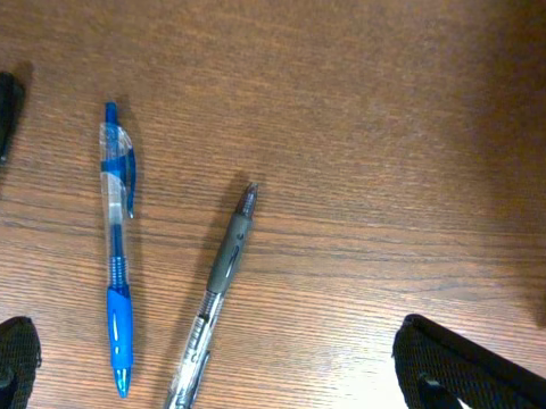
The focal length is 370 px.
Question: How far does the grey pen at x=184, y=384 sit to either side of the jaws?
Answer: Left 0.7 in

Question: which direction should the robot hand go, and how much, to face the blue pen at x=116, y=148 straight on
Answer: Left 1.9 in and up 0.8 in

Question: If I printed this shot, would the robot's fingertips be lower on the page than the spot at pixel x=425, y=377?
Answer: No

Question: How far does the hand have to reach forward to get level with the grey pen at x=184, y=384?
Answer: 2.1 in

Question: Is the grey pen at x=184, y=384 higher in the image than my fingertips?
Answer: No

